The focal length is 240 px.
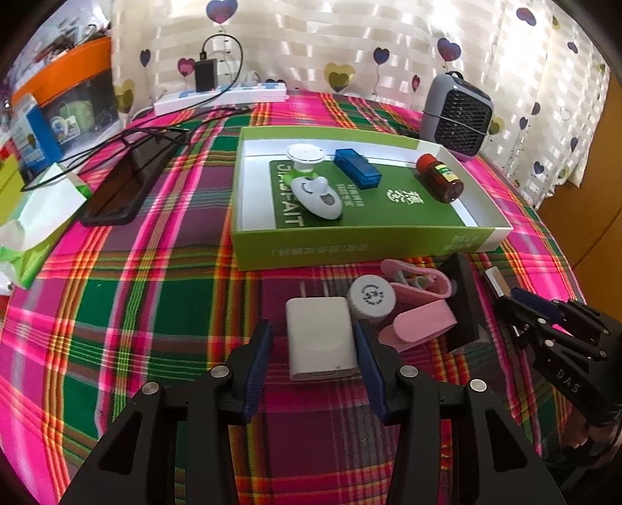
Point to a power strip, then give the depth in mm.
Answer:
[222,97], 329 mm

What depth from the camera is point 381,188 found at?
21.5cm

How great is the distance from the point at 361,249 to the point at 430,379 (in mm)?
93

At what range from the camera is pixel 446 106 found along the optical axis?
244mm

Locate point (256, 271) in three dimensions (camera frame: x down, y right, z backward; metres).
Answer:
(0.005, -0.033, -0.147)

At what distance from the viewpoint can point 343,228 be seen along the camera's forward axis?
128mm

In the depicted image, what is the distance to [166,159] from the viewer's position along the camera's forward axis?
0.208 meters

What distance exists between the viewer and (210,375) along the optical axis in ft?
0.237

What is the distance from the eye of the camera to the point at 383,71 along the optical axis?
391 millimetres

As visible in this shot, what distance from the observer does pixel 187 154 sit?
0.737ft

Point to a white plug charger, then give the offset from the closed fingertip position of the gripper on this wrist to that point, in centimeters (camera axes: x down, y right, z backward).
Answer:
(321, 344), offset (0.2, 0.5, 2.5)

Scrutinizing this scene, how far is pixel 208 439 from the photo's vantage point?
0.046m

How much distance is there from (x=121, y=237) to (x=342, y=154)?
0.215 metres

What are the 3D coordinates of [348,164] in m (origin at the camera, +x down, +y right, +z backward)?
(-0.094, 0.036, -0.212)

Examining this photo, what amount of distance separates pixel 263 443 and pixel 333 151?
0.257 metres

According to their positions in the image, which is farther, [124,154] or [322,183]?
[124,154]

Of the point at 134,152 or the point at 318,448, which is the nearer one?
the point at 318,448

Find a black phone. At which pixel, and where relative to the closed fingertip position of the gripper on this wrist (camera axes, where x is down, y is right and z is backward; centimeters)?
[124, 187], offset (-11.0, -18.1, -4.3)

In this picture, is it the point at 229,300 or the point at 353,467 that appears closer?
the point at 353,467

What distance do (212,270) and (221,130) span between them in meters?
0.224

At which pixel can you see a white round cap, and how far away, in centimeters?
(371,297), 12.6 centimeters
